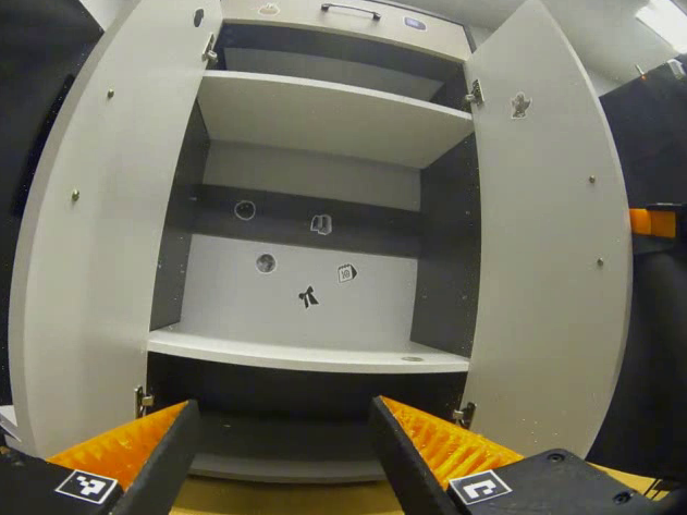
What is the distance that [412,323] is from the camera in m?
0.717

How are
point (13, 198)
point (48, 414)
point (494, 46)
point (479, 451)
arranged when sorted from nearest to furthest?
point (479, 451) < point (48, 414) < point (494, 46) < point (13, 198)

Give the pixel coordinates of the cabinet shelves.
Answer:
(307, 354)

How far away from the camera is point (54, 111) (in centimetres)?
61.0

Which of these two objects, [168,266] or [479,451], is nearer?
[479,451]

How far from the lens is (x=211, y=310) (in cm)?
62.6

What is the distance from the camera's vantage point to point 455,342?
0.535m

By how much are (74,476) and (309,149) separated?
71.0 centimetres

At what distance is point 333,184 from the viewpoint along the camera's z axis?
701 mm

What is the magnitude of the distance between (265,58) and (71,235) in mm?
581

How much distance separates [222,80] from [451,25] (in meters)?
0.486

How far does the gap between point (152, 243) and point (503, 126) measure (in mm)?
503

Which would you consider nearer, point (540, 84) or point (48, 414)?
point (48, 414)

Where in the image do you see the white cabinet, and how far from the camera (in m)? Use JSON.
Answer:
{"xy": [317, 289], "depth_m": 0.678}

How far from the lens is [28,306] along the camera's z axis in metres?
0.131

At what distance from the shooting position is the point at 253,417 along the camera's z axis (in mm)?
590

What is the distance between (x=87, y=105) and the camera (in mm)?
158

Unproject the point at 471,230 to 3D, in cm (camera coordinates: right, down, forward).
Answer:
(20.7, -4.8, 53.0)

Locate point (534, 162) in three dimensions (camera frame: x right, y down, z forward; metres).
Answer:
(0.246, -0.131, 0.381)
